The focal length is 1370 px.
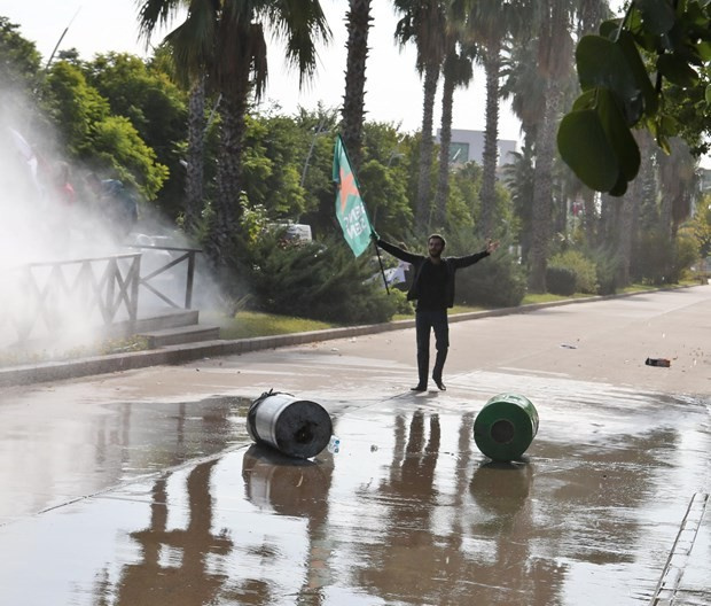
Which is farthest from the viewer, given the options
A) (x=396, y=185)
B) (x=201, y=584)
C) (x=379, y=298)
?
(x=396, y=185)

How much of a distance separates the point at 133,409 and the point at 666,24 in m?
10.9

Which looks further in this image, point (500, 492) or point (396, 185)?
point (396, 185)

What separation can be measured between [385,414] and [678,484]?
3.73m

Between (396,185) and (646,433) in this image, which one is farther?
(396,185)

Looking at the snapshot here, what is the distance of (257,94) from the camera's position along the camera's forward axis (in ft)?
80.5

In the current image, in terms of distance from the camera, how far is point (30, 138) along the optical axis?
122ft

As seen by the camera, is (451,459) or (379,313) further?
(379,313)

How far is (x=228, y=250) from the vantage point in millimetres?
25906

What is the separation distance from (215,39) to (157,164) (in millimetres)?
25781

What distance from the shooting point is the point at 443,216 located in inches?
1925

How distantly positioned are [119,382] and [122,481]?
6.10m

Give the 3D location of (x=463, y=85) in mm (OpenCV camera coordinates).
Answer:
(3916, -7854, 49688)

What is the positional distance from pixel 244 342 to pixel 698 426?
27.1ft

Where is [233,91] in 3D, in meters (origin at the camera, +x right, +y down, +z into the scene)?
(-2.13, -3.70, 24.03)

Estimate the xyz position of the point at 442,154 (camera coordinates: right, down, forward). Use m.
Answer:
(3.11, -5.33, 49.34)

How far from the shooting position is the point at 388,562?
21.9 feet

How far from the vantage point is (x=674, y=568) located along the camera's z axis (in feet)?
22.5

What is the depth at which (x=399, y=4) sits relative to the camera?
136 ft

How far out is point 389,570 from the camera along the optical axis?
650cm

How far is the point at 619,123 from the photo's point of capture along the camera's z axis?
1.74 meters

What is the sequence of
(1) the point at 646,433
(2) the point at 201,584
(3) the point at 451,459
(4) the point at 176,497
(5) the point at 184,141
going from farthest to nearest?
1. (5) the point at 184,141
2. (1) the point at 646,433
3. (3) the point at 451,459
4. (4) the point at 176,497
5. (2) the point at 201,584

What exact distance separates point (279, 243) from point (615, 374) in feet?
32.7
